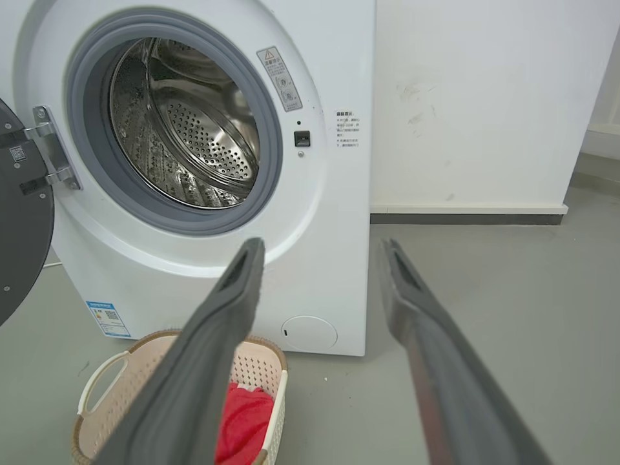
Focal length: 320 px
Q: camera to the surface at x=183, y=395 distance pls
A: 65 mm
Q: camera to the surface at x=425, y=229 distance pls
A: 1113 mm
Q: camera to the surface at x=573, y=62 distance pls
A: 832 mm
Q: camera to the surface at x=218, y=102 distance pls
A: 803 mm
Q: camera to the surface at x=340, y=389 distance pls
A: 648 mm
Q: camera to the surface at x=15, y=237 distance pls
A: 474 mm
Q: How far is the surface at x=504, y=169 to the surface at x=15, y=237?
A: 1216 mm
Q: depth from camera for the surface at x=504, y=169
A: 1008 mm
